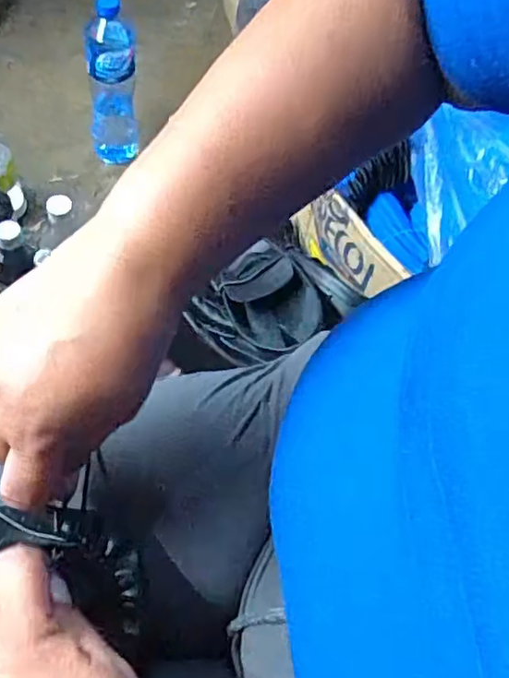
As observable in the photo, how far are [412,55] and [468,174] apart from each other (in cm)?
43.3

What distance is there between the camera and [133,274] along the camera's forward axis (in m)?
0.250

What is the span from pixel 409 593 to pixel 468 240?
12.8cm

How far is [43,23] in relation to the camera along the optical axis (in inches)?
44.40

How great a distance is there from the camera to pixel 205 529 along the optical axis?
331 millimetres

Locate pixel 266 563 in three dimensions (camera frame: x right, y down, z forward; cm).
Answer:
(0.3, 11.4, 32.0)

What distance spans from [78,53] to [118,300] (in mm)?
1041

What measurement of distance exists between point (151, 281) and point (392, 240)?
1.780ft

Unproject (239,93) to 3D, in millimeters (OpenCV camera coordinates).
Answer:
(-8, -106, 266)

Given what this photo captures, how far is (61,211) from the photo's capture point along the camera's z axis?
74.1cm

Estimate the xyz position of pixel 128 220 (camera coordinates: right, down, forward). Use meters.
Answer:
(-0.059, -0.055, 0.276)

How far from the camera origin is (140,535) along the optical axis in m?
0.322

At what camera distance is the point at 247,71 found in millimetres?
269

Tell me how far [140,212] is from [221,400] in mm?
131

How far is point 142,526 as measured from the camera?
323mm

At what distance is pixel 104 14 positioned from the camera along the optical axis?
2.711 feet

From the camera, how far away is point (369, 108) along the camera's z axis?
275 millimetres
